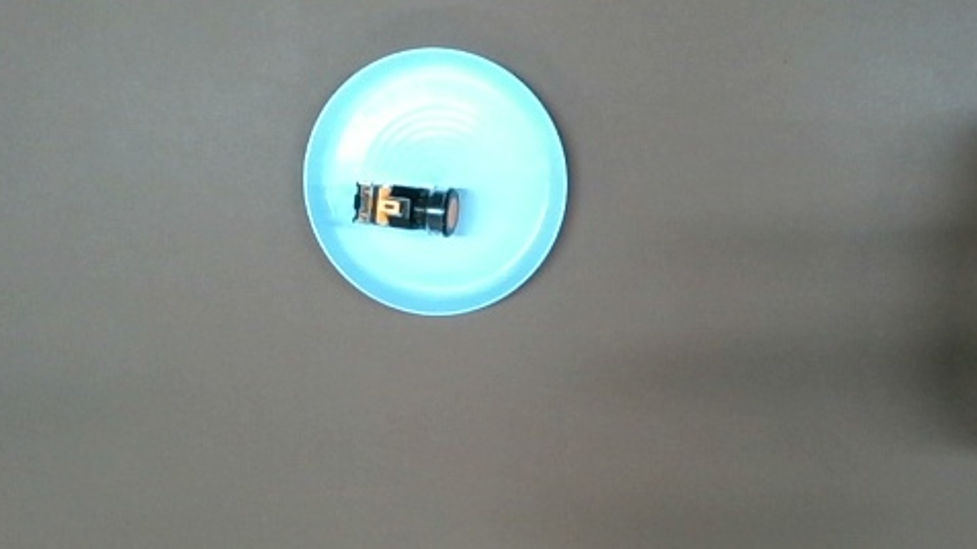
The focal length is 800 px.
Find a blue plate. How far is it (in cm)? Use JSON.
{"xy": [431, 115], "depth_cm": 56.2}
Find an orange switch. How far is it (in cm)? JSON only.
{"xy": [410, 207], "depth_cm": 54.1}
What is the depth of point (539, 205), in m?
0.567
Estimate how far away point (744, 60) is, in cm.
55.3
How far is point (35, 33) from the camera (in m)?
0.565
